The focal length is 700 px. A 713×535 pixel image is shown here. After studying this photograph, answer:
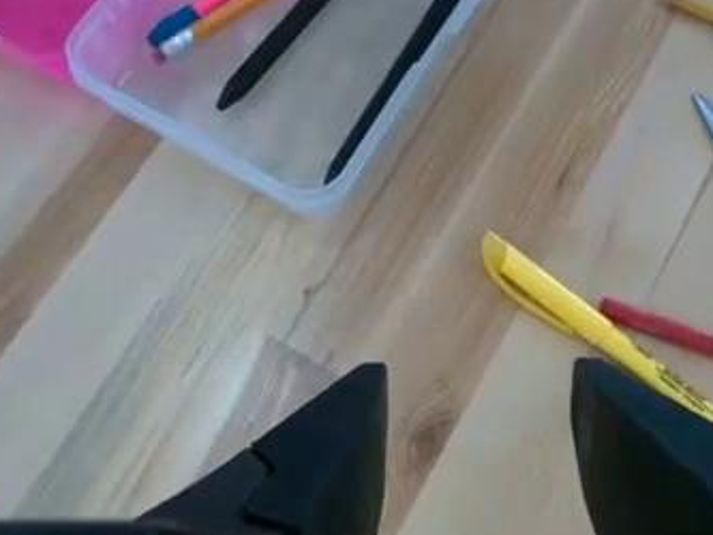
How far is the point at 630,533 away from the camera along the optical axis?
0.081 metres

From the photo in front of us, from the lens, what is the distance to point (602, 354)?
0.880 ft

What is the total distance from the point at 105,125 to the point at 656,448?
30.3cm

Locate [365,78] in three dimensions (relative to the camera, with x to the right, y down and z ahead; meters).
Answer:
(0.005, -0.086, 0.318)

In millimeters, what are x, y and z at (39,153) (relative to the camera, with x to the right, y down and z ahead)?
(-141, -51, 324)

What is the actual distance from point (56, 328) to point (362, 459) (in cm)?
24.7

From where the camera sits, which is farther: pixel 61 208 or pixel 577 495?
pixel 61 208

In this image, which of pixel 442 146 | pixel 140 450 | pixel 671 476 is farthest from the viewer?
pixel 442 146

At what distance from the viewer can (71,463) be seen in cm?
27.7

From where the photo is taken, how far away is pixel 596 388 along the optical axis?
0.303 ft

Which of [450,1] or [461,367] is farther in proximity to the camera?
[450,1]

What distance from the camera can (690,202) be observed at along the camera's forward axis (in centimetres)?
28.5

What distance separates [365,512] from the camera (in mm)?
86

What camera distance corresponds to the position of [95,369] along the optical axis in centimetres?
28.9

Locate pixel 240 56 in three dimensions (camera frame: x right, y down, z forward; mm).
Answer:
(-52, -97, 326)

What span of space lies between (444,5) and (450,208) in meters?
0.100

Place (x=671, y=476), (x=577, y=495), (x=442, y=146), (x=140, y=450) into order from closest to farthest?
(x=671, y=476) < (x=577, y=495) < (x=140, y=450) < (x=442, y=146)

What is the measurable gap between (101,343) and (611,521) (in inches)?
9.69

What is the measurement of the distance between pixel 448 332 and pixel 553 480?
70 millimetres

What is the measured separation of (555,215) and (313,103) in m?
0.118

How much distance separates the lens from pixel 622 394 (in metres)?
0.088

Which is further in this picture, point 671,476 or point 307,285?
point 307,285

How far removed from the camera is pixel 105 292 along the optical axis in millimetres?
299
